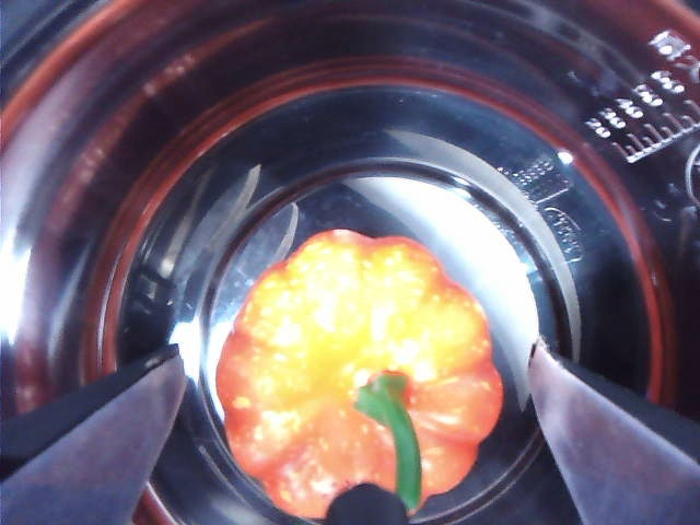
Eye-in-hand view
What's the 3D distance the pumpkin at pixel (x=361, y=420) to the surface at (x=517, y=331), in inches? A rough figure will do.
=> Roughly 3 in
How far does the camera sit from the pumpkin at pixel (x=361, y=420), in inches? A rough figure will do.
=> Roughly 5 in
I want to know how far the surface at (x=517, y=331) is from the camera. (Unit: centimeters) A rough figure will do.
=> Roughly 17 cm
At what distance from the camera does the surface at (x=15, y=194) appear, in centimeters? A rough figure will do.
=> Roughly 11 cm
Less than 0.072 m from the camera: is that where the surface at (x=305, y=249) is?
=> Nope
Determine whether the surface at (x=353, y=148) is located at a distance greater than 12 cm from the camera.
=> Yep
